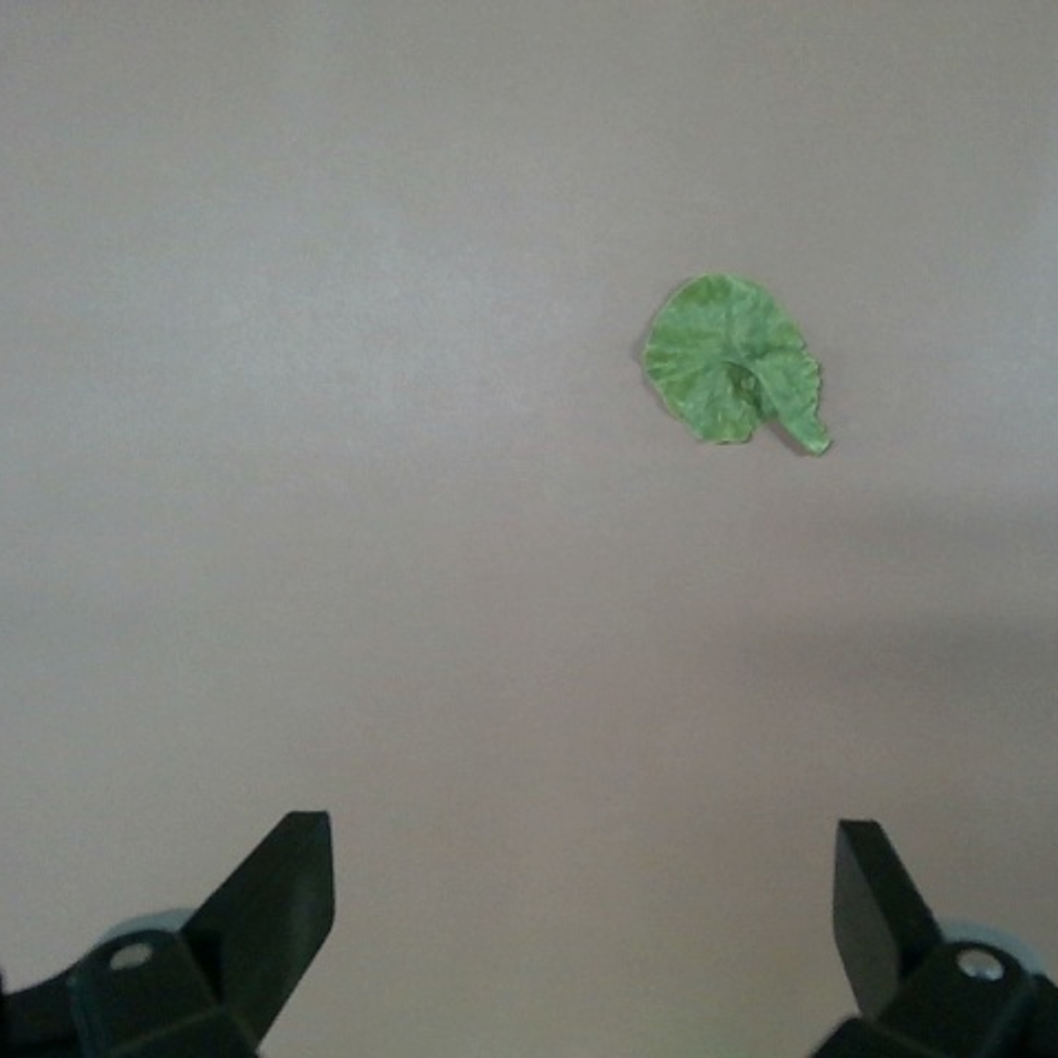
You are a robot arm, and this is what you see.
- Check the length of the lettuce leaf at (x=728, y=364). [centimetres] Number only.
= 14.4
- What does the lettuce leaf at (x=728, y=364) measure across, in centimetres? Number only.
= 10.2
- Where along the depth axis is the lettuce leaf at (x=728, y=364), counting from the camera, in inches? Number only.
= 23.5
